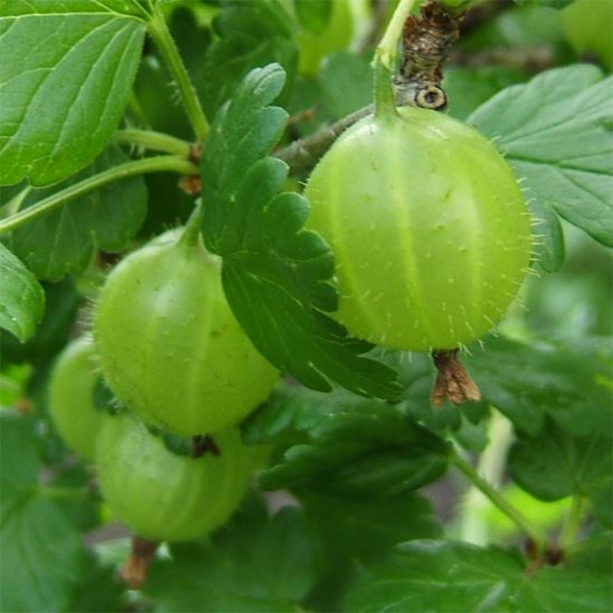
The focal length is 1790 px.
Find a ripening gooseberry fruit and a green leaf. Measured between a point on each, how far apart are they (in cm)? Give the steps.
Ripening gooseberry fruit: at (420, 230), depth ≈ 13.7 cm
Green leaf: at (277, 249), depth ≈ 14.2 cm
Gap in the image plane ≈ 1.1 cm
Depth gap = 14.2 - 13.7 = 0.5 cm
Total distance = sqrt(gap in the image plane^2 + depth gap^2) = sqrt(1.1^2 + 0.5^2) = 1.2 cm
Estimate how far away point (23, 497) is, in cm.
20.7
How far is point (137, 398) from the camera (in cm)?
15.8
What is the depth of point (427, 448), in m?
0.18
